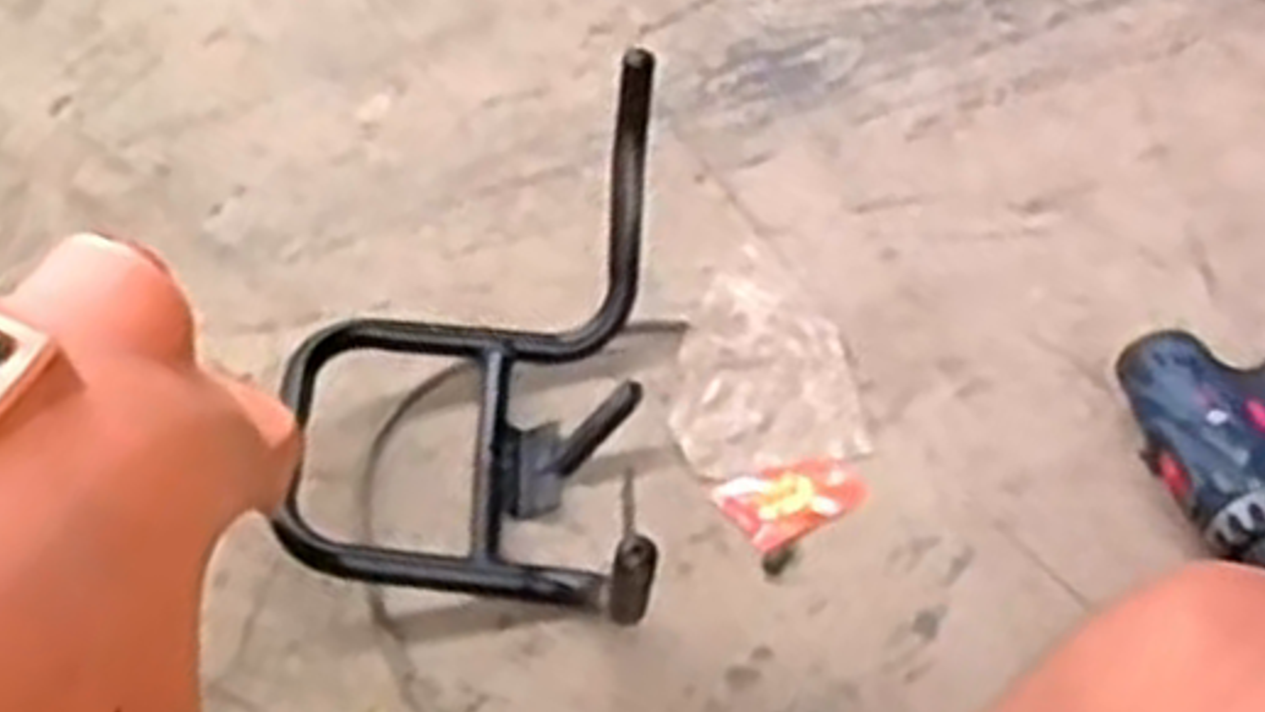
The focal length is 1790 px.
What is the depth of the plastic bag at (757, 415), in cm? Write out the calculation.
Opposite edges: (766, 276), (766, 561)
Physical span ≈ 16.2 cm
Span in pixels = 561 - 276 = 285 px
Distance from the camera = focal length × physical span / span in pixels = 1790 × 16.2 / 285 = 101.7 cm
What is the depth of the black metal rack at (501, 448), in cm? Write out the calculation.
Opposite edges: (631, 47), (631, 623)
Physical span ≈ 31.0 cm
Span in pixels = 623 - 47 = 576 px
Distance from the camera = focal length × physical span / span in pixels = 1790 × 31.0 / 576 = 96.3 cm
